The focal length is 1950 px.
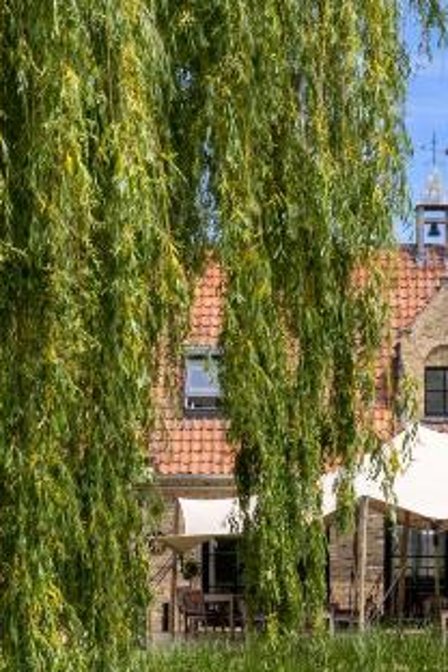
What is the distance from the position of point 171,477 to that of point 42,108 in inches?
976

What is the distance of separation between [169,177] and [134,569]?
5.85ft

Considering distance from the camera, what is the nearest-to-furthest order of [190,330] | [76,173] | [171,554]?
[76,173] → [190,330] → [171,554]

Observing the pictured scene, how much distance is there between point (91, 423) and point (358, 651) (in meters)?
13.9

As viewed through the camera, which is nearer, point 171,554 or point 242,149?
point 242,149

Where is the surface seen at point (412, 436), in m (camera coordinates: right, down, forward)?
(1.15, 0.61, 11.86)

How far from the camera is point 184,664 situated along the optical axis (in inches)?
862

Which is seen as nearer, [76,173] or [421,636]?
[76,173]

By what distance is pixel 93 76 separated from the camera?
786cm

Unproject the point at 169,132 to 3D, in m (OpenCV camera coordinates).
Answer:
(-0.25, -0.92, 9.02)

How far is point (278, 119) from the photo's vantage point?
9.54 meters

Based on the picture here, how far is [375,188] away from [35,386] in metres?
2.86

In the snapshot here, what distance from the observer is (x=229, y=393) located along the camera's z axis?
914 cm

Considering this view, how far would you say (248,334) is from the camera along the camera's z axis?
29.7ft

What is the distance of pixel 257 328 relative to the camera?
29.8 ft

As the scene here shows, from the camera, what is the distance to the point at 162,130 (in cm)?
877

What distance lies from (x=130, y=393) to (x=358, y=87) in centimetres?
250

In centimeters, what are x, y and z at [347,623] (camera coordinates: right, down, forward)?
(180, 418, 2822)

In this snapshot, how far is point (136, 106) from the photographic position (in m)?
7.93

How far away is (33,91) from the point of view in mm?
8040

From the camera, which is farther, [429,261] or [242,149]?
[429,261]

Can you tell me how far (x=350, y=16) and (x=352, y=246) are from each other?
117 centimetres

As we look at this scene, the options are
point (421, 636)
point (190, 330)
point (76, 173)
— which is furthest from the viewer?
point (421, 636)
